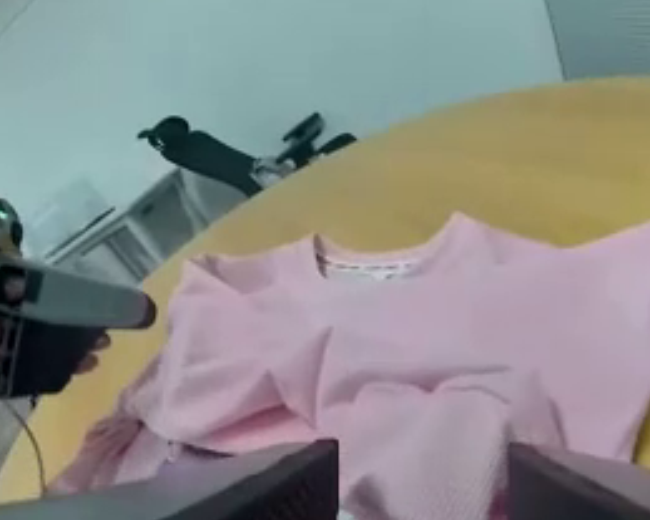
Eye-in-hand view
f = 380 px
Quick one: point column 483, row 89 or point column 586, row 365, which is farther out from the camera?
That's point column 483, row 89.
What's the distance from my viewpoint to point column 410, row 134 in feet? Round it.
2 ft from the camera.
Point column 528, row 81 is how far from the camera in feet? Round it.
Somewhere near 5 ft.
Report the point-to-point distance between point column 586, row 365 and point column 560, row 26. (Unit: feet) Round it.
Roughly 6 ft in a straight line.
